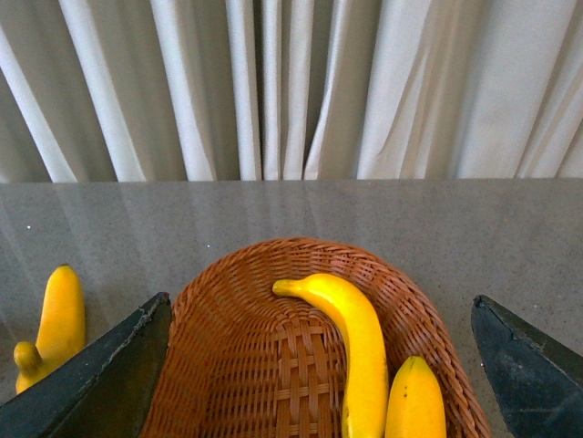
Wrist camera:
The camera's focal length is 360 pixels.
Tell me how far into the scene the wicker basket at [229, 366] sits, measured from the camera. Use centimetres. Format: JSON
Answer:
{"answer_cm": 32.3}
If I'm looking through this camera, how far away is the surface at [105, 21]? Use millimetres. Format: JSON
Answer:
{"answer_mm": 514}
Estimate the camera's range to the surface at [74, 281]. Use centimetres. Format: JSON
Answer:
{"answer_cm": 39.0}
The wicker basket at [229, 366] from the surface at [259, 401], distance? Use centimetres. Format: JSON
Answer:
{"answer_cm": 4.4}
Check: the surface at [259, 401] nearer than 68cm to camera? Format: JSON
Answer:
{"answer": true}
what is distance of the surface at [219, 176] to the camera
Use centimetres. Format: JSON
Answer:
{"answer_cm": 67.4}
